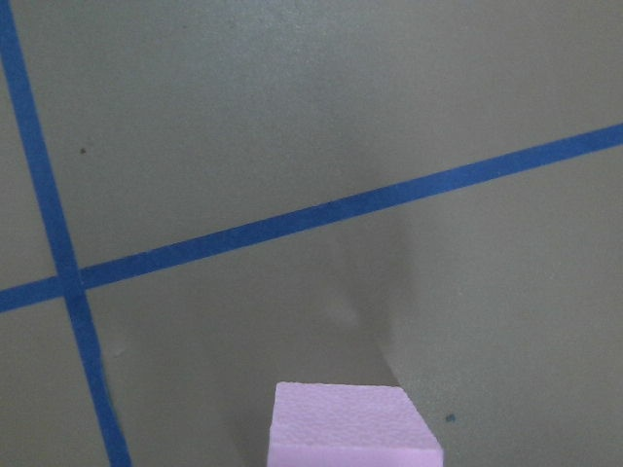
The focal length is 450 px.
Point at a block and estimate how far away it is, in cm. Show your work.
Position in the image: (327, 425)
Opposite edges: (272, 424), (425, 424)
Apparent size = 425 - 272 = 153 px
True size ≈ 5.2 cm
Depth = focal length × true size / apparent size = 450 × 5.2 / 153 = 15.3 cm
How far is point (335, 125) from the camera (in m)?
0.21
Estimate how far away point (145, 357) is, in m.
0.21
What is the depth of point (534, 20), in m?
0.21
